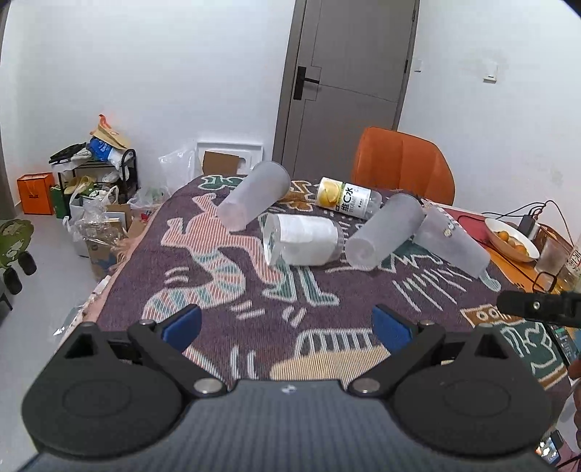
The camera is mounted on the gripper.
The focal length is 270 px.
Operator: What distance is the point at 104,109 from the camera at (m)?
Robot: 1.35 metres
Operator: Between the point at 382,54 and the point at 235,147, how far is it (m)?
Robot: 1.18 metres
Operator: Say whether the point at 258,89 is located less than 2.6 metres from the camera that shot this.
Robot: yes
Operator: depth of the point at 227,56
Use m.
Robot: 1.33 metres
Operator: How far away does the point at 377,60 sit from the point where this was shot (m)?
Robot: 1.41 metres
